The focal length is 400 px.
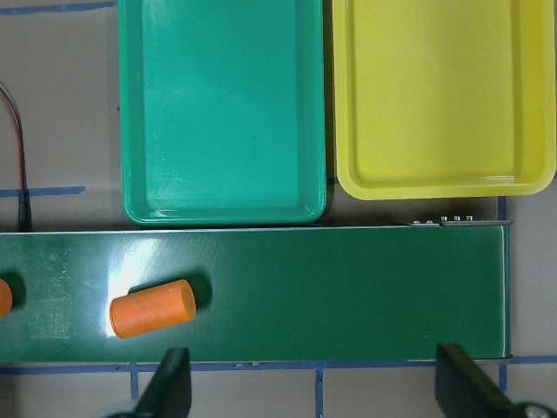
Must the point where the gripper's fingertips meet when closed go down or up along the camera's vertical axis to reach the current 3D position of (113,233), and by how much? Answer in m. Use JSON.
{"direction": "up", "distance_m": 0.029}

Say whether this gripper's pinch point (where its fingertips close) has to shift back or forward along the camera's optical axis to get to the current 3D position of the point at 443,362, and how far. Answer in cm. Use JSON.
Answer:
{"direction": "back", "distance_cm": 2.2}

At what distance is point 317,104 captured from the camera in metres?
0.500

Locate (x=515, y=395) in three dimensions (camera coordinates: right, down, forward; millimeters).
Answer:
(304, 241, 519)

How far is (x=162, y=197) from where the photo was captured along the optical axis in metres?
0.525

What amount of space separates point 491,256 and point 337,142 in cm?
21.7

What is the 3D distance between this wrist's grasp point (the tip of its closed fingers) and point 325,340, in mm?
312

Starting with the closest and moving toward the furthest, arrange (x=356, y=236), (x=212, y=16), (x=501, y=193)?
(x=356, y=236)
(x=501, y=193)
(x=212, y=16)

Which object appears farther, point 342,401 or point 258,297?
point 342,401

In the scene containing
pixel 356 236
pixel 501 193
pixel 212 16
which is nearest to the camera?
pixel 356 236

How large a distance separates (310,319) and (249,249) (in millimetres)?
104

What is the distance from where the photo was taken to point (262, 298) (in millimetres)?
458

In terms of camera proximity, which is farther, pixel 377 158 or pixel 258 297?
pixel 377 158

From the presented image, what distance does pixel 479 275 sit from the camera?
451 mm

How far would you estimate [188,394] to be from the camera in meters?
0.144

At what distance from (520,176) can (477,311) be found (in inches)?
7.19

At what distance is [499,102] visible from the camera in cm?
50.9

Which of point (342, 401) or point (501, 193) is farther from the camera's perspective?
point (342, 401)

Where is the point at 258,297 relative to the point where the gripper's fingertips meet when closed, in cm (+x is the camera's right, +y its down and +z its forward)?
(-3.6, 4.2, 29.9)

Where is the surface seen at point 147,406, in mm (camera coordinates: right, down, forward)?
(-36, 54, 110)

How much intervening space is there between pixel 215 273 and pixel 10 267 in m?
0.236

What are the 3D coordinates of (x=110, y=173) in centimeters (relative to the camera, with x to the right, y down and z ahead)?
(-22.2, -4.6, 52.8)

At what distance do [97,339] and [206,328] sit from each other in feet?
0.415

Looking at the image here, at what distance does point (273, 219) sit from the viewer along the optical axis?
0.498 m

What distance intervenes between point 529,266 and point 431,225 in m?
0.173

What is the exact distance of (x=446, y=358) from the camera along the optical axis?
13.5 centimetres

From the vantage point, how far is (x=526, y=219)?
0.515 metres
